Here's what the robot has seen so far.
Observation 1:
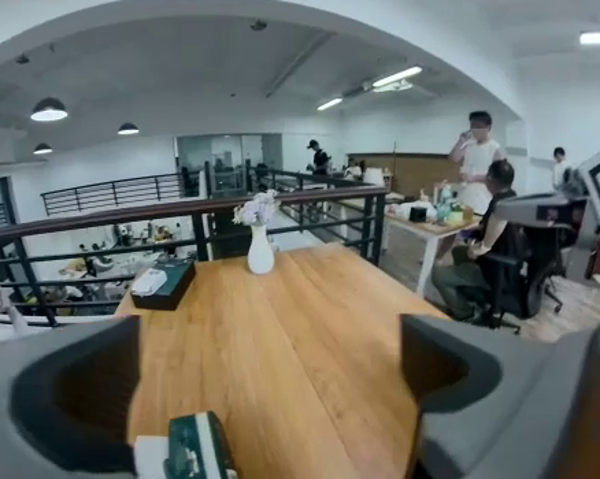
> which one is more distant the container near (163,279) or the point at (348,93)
The point at (348,93)
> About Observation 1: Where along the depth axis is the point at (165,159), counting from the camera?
Approximately 4.91m
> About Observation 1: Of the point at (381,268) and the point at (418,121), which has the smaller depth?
The point at (381,268)
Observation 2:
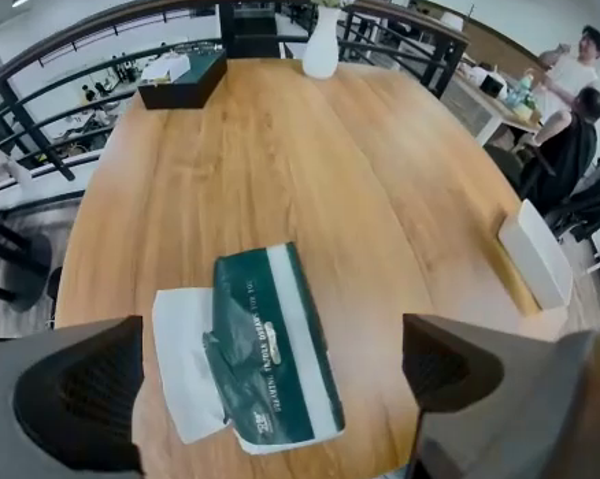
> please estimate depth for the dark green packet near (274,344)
Approximately 0.15m
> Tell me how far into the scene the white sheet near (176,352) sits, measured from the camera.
Approximately 0.17m
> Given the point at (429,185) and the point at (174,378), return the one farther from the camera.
The point at (429,185)
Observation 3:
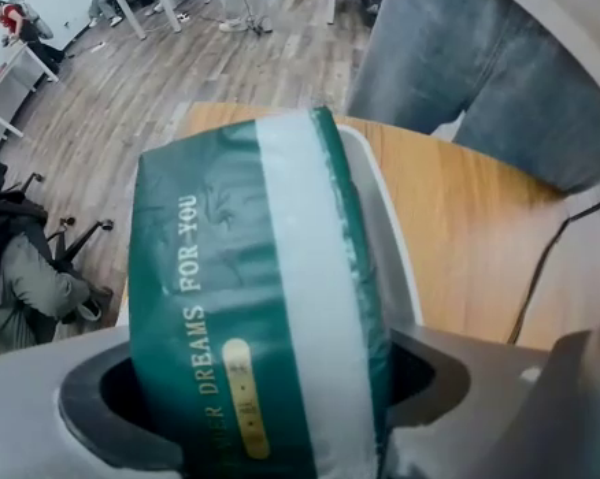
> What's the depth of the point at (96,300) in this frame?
Approximately 0.79m
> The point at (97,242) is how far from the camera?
Approximately 0.88m
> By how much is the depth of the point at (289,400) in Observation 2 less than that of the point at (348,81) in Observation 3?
1.00m
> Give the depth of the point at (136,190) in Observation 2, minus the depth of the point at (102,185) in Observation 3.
-0.67m
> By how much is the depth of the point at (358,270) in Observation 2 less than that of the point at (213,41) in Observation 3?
0.92m
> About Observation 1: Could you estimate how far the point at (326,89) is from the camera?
Approximately 5.21m
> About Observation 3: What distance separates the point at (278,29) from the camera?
Approximately 1.23m
